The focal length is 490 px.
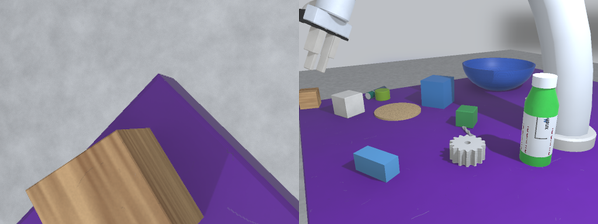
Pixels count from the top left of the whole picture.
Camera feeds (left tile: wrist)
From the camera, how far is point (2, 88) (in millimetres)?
998

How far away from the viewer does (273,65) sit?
85.1 cm

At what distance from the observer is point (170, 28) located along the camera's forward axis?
901 millimetres

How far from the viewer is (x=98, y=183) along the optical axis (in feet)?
0.50
